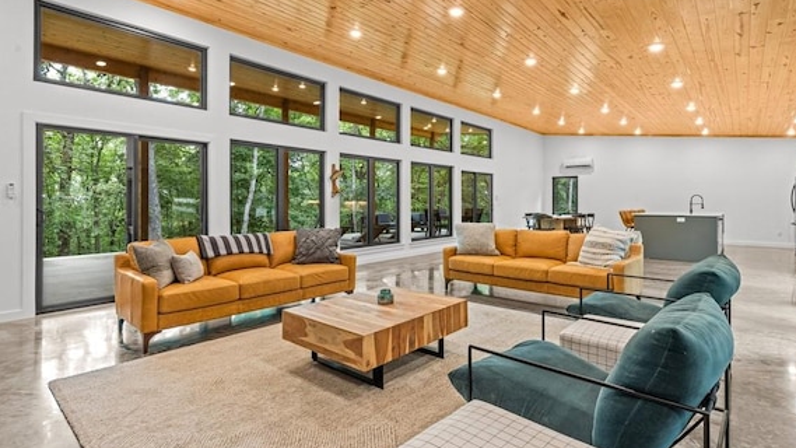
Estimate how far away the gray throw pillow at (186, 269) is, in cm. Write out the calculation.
Edges: (172, 270), (202, 263)
Real size ~ 28.8 cm
Apparent size = sqrt((202 - 172)**2 + (270 - 263)**2) = 31 px
Focal length ~ 430 px
Depth = focal length * real size / apparent size = 430 * 28.8 / 31 = 399.5 cm
